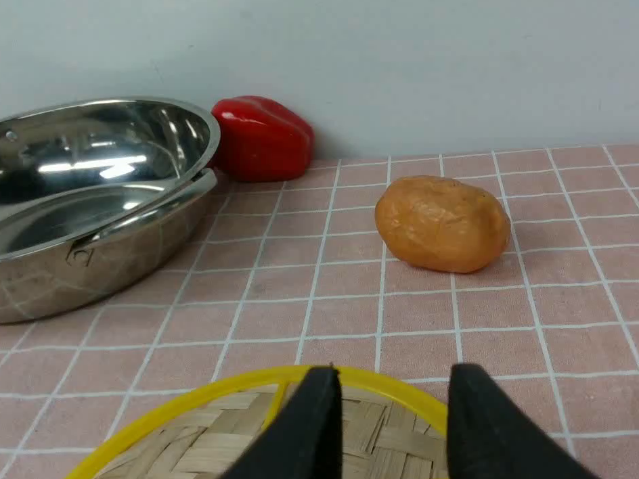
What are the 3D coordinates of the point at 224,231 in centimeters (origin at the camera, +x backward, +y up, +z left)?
(-51.3, 0.7, 7.8)

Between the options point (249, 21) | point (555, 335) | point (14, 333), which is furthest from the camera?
point (249, 21)

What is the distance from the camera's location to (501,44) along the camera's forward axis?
50.9cm

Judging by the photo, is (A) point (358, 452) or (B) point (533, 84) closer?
(A) point (358, 452)

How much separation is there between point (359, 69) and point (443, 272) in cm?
22.5

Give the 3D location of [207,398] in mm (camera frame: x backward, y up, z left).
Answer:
(-318, -81, 57)

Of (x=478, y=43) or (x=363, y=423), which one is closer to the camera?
(x=363, y=423)

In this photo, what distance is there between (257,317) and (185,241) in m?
0.122

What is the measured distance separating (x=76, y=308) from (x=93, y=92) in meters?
0.254

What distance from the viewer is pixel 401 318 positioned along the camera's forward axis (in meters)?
0.380

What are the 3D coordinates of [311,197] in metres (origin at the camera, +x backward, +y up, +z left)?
(-0.539, 0.036, 0.007)

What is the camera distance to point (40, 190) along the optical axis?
0.579 m

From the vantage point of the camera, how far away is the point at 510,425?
0.287 ft

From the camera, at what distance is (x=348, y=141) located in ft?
1.941

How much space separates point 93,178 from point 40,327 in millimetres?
188

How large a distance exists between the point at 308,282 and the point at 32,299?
178 millimetres

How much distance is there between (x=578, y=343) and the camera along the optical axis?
33.4cm

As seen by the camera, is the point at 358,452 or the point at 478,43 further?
the point at 478,43

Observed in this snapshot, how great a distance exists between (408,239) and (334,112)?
218mm

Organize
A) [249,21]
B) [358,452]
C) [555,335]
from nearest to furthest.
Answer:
[358,452] < [555,335] < [249,21]

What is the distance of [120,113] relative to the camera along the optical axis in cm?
56.8

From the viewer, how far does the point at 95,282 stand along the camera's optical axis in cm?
43.3

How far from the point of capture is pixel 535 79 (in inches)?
20.49
